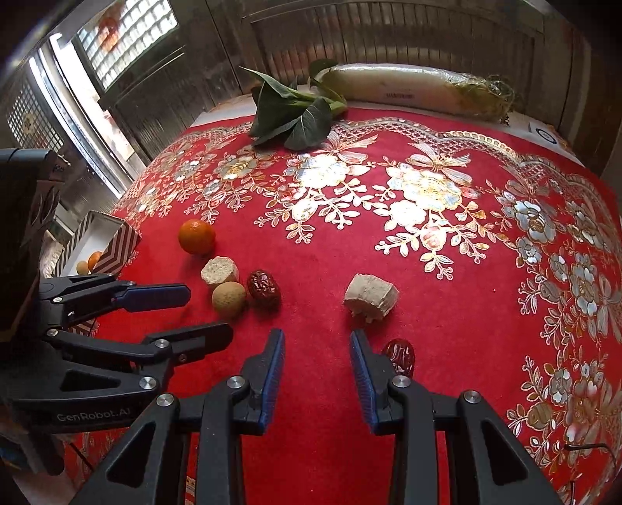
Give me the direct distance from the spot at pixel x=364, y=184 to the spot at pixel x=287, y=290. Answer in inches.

4.6 inches.

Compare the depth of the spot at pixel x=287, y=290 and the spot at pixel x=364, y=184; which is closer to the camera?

The spot at pixel x=287, y=290.

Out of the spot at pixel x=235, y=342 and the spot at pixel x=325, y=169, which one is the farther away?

The spot at pixel x=325, y=169.

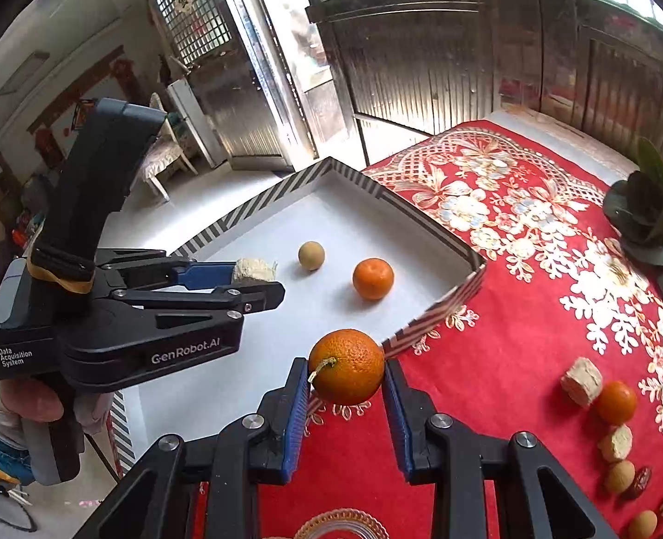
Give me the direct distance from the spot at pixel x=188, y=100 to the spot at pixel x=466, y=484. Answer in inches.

107.3 inches.

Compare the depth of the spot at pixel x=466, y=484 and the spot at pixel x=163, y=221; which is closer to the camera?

The spot at pixel x=466, y=484.

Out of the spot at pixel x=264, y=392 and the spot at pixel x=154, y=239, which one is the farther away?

The spot at pixel x=154, y=239.

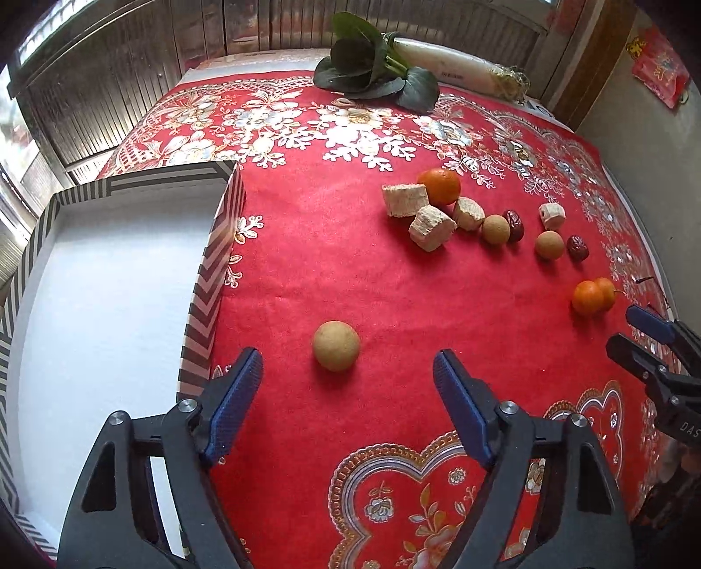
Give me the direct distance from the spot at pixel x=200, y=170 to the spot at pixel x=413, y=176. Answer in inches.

6.7 inches.

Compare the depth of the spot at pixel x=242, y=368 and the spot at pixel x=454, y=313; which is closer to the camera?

The spot at pixel x=242, y=368.

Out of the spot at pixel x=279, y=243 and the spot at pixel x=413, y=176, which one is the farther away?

The spot at pixel x=413, y=176.

